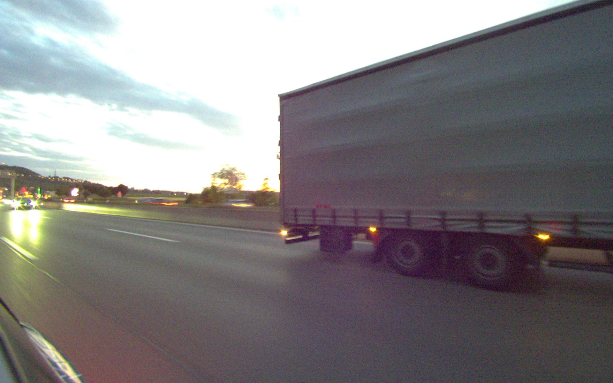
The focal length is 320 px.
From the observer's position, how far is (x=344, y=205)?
21.5 feet

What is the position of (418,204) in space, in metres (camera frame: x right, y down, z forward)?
(2.05, 0.24, 5.59)

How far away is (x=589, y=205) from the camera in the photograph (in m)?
4.12

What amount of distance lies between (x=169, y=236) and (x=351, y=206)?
8431 mm

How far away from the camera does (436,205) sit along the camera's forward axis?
17.7 feet

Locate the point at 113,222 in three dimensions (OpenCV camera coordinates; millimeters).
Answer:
(-11124, 1853, 18837)

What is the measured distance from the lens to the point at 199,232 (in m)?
13.5

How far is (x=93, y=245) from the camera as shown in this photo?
978 cm

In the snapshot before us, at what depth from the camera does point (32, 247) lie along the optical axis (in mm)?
9499

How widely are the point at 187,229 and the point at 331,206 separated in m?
9.67

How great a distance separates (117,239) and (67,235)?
312cm

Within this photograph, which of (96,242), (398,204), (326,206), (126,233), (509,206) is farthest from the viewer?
(126,233)

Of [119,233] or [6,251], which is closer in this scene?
[6,251]

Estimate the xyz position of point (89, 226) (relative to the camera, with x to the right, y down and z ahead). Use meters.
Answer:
(-10.83, 1.80, 16.23)

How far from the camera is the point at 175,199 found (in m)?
30.8

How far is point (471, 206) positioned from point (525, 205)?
2.34 ft

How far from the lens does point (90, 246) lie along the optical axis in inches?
379

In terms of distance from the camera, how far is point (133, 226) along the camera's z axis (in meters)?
16.5

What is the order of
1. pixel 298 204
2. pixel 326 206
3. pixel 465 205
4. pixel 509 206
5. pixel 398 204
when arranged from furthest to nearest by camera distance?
pixel 298 204 → pixel 326 206 → pixel 398 204 → pixel 465 205 → pixel 509 206

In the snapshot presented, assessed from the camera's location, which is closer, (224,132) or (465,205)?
(465,205)

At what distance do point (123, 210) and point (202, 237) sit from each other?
16.5m

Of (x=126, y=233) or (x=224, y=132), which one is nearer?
(x=224, y=132)

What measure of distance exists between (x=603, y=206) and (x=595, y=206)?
8 centimetres
